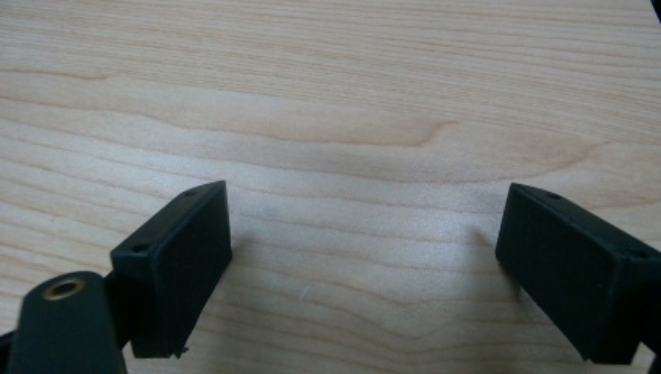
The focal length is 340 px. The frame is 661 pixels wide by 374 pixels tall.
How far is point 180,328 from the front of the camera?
0.241 feet

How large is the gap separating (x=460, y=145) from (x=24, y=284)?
7.09 inches

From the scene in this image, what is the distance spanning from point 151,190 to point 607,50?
21.2cm

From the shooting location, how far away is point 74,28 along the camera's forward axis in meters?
0.17

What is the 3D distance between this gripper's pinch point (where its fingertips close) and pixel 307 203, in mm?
28

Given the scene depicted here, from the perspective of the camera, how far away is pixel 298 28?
0.17 m

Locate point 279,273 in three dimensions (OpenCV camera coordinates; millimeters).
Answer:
(-19, 32, 126)

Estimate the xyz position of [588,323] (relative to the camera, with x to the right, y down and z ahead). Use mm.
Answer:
(54, 29, 70)

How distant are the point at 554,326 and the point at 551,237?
0.06 meters

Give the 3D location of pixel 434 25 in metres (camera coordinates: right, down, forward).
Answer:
(0.051, -0.079, 0.166)

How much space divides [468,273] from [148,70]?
167 mm

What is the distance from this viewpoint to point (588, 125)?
142 mm

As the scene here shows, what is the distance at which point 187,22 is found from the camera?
6.80 inches

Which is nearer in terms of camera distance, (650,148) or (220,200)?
(220,200)

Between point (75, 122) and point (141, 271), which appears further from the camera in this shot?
point (75, 122)

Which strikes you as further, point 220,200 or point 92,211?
point 92,211

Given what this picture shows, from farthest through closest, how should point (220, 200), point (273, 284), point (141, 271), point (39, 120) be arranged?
1. point (39, 120)
2. point (273, 284)
3. point (220, 200)
4. point (141, 271)

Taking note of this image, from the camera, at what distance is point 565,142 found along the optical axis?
0.458 feet

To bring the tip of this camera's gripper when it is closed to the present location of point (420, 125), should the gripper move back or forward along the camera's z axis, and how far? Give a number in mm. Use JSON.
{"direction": "forward", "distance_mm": 32}

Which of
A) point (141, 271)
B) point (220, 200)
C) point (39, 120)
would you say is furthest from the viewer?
point (39, 120)

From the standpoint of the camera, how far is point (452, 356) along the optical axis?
0.12 m

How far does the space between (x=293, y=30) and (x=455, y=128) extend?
92 mm

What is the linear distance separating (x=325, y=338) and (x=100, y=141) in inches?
4.99

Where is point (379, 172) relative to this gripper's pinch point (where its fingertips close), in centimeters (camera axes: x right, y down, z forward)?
(1.1, -1.2, 2.5)

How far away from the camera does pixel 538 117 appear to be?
14.4 cm

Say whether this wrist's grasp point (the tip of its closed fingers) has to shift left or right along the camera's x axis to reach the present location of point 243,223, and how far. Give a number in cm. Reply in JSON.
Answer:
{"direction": "left", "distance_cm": 4.3}

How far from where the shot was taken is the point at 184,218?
76 millimetres
